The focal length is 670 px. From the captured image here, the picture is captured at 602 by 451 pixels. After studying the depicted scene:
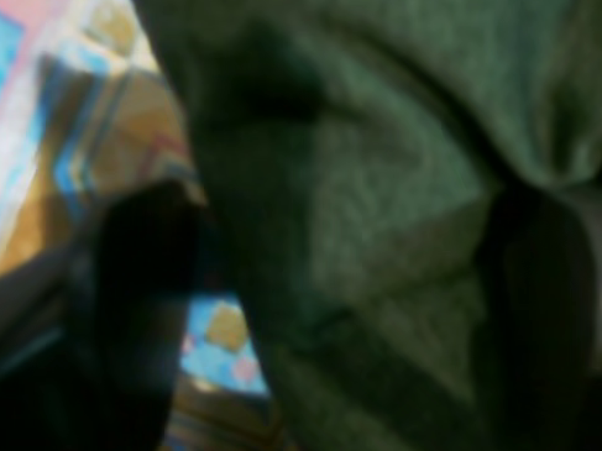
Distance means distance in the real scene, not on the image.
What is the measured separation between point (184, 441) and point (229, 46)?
77mm

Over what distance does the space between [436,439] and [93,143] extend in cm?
7.2

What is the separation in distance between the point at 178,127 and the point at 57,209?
2.4cm

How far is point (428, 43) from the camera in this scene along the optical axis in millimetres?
92

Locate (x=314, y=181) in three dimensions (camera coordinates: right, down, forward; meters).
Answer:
(0.002, -0.006, 0.092)

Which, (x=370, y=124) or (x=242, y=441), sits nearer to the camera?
(x=370, y=124)

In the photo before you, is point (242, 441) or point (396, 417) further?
point (242, 441)

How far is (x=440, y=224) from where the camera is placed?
0.096 metres

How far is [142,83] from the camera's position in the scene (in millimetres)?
113

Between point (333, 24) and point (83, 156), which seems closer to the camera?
point (333, 24)

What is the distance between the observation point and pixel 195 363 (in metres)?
0.128

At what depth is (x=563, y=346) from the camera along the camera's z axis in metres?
0.080

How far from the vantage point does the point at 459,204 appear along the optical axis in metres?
0.097

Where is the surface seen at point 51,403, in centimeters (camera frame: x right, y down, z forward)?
(-2.8, 2.1, 8.0)

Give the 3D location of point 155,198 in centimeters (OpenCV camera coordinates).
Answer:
(-2.0, -0.4, 9.5)

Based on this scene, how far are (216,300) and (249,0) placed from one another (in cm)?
5.6

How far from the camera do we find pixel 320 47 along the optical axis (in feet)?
0.298

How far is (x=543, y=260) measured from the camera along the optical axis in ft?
0.280

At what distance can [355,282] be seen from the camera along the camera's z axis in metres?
0.095
